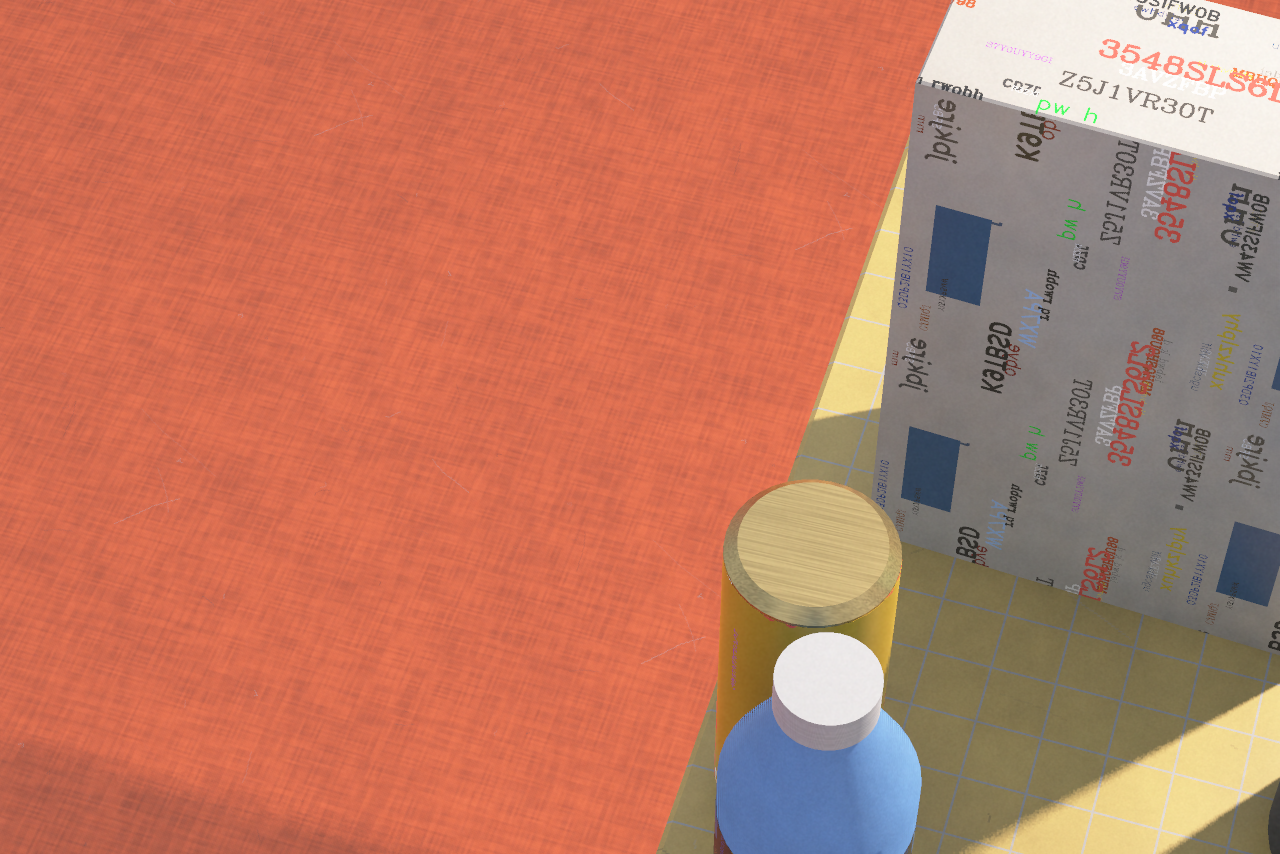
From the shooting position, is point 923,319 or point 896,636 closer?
point 923,319

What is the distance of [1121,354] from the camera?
934mm

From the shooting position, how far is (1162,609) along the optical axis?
1027mm

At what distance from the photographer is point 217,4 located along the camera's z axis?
7.913 feet

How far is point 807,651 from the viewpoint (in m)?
0.823

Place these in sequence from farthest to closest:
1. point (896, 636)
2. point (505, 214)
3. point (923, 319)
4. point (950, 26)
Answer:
1. point (505, 214)
2. point (896, 636)
3. point (923, 319)
4. point (950, 26)

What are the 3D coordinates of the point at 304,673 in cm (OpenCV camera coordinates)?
(-22.6, 16.6, 202.8)

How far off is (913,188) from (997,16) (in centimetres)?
5.8

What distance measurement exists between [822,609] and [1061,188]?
0.143m

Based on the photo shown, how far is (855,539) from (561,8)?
157.0 centimetres

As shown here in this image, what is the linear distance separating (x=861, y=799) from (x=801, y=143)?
1.523 metres

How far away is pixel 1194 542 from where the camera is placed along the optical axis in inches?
39.08

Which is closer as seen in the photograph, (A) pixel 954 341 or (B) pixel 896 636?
(A) pixel 954 341

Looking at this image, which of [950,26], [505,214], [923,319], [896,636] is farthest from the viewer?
[505,214]

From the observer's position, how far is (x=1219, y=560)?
995 mm

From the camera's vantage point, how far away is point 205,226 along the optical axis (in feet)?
7.445

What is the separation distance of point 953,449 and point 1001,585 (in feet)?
0.215

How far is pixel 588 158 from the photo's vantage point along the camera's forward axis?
2312 millimetres

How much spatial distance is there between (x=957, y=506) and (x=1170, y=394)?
109 mm

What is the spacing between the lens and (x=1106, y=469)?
98.0 centimetres

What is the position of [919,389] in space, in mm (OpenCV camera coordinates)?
(91, -12, 983)

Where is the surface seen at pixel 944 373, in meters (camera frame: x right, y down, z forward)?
(0.098, -0.017, 0.972)
